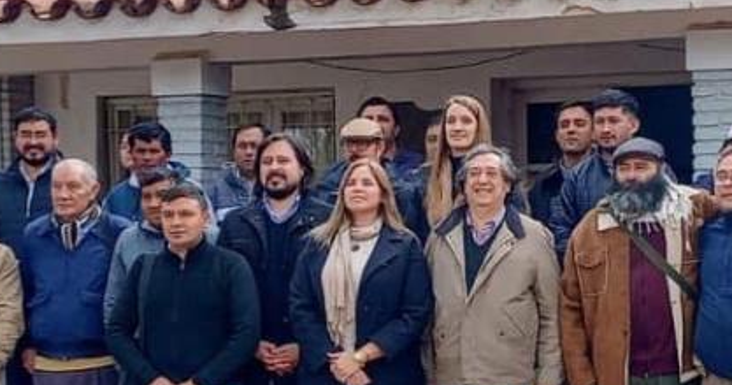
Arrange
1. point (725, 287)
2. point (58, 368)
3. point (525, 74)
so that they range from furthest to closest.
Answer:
point (525, 74) > point (58, 368) > point (725, 287)

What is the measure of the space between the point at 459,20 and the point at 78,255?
1922 millimetres

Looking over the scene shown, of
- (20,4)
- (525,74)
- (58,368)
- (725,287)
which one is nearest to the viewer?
(725,287)

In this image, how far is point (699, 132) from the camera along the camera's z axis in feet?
21.0

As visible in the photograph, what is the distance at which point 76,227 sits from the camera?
6.03 m

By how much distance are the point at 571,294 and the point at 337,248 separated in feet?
2.82

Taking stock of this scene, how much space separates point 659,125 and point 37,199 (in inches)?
151

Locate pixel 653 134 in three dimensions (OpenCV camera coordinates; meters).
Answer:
(1.72, -0.35, 8.69)

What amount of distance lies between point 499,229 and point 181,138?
2.60 m

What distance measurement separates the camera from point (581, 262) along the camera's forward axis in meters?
5.22

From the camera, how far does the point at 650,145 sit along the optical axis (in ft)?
16.9

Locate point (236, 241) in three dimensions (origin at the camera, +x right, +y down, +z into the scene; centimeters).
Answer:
(-49, 19, 568)

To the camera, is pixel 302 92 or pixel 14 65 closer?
pixel 14 65

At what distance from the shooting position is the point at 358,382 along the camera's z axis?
5246 mm

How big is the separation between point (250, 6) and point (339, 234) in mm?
1800

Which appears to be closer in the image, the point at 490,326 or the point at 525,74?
the point at 490,326

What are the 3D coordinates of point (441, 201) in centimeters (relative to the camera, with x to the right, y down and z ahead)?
(29, 3, 559)

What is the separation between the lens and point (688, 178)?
8.62 metres

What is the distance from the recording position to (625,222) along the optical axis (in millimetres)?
5142

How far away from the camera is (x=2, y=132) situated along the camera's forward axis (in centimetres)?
1044

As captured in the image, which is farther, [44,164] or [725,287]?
[44,164]

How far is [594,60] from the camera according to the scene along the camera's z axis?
8704 millimetres

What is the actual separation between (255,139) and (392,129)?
618 mm
